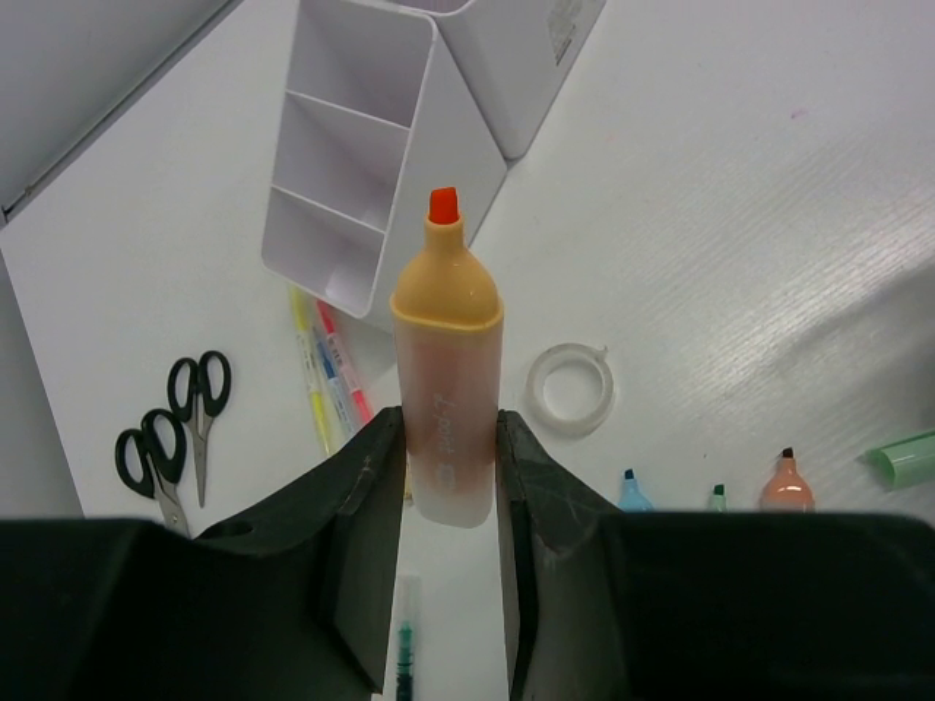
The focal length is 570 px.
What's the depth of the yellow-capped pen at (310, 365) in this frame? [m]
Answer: about 0.407 metres
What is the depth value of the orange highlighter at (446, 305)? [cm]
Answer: about 11.0 centimetres
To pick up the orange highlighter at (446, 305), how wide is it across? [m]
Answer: about 0.023 metres
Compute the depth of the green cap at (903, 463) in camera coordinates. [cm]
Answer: about 26.8 centimetres
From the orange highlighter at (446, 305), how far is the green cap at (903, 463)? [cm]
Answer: about 27.0 centimetres
